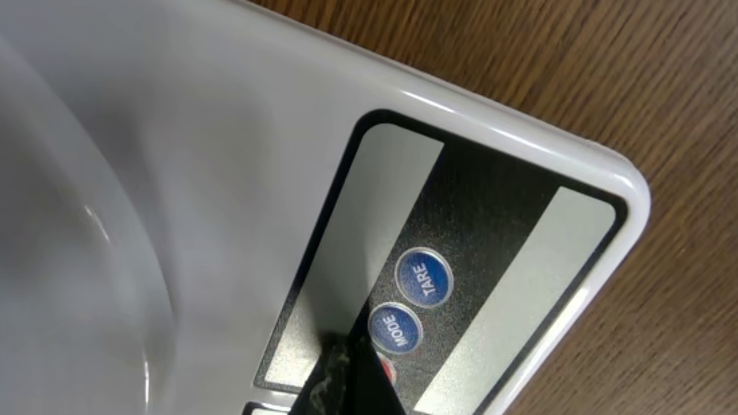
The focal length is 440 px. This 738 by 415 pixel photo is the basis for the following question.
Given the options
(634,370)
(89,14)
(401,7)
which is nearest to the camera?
(89,14)

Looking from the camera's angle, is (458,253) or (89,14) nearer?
(89,14)

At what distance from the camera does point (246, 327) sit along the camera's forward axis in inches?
3.51

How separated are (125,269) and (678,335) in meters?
0.132

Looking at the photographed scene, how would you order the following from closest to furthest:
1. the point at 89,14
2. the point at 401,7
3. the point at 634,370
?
1. the point at 89,14
2. the point at 401,7
3. the point at 634,370

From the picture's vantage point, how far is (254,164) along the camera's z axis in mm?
74

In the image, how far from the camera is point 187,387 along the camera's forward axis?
9.6cm

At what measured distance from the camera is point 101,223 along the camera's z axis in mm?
74

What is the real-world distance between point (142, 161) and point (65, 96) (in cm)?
1.5

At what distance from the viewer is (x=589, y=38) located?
8.5 cm

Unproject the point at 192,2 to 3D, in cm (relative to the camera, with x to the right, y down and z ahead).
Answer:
(-2.6, -3.0, 6.4)

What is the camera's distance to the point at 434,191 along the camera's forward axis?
79mm

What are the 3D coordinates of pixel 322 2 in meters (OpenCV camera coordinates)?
(-0.009, -0.040, 0.084)

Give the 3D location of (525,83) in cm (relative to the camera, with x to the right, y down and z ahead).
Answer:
(3.2, -2.5, 8.9)

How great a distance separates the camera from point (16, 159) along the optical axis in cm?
6.7

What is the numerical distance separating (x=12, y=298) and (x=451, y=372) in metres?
0.089

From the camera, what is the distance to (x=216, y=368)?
94 millimetres

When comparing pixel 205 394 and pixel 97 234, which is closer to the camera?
pixel 97 234

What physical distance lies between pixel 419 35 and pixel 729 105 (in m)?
0.065

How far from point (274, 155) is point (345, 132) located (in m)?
0.013

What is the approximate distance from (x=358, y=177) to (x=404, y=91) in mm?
16

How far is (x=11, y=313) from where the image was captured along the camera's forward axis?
78mm

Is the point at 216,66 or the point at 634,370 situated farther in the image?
the point at 634,370
